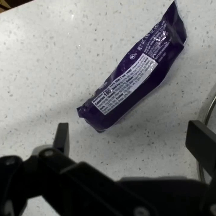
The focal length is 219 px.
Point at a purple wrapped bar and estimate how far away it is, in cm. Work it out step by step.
Pixel: (134, 73)
Edges: (91, 126), (183, 23)
Apparent size = √((183 − 91)² + (126 − 23)²) = 138 px
Actual size ≈ 14.0 cm
Depth = focal length × actual size ÷ apparent size = 219 × 14.0 ÷ 138 = 22.2 cm
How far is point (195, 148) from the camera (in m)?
0.148
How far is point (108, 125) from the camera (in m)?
0.224
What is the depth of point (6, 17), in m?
0.218
